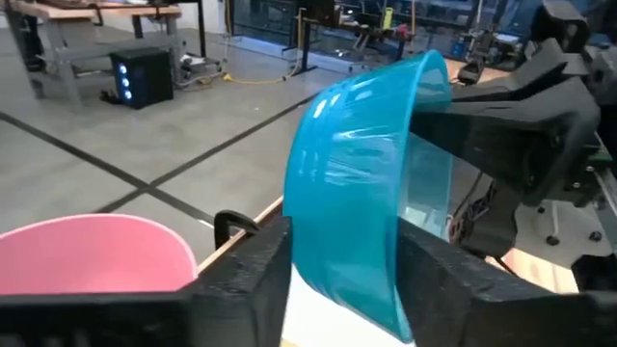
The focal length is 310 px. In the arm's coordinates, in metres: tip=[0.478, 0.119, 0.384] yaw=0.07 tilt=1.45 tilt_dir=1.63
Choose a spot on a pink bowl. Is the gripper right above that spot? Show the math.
Pink bowl: at (84, 253)
Going straight down, the gripper lands at: (340, 230)
Error right in the image ~ -0.181 m
Error up in the image ~ 0.106 m (as if seen from straight overhead; perspective puts the point's pixel below the landing spot)
Image right, in the arm's axes = (cos(yaw), sin(yaw)) = (cos(0.07), sin(0.07)) = (0.998, 0.070)
Image up, in the arm's axes = (-sin(yaw), cos(yaw)) = (-0.070, 0.998)
Move = error right * image right + error up * image up = -0.181 * (0.998, 0.070) + 0.106 * (-0.070, 0.998) = (-0.188, 0.093) m
Target = tip + move = (0.478, 0.119) + (-0.188, 0.093) = (0.290, 0.212) m
Length of the move = sqrt((-0.188)**2 + 0.093**2) = 0.210 m
Lined up (within 0.02 m)? 0.210 >= 0.02, so no
